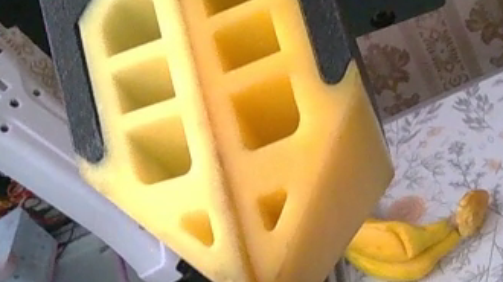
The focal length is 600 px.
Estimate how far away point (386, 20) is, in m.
0.159
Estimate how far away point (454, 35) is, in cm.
70.3
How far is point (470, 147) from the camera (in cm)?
58.3
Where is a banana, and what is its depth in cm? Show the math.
Position in the image: (392, 252)
Edge pixels: (350, 262), (480, 225)
Apparent size = sqrt((480 - 350)**2 + (262 - 225)**2) = 135 px
Actual size ~ 11.3 cm
Distance from the camera = focal length * actual size / apparent size = 600 * 11.3 / 135 = 50.2 cm
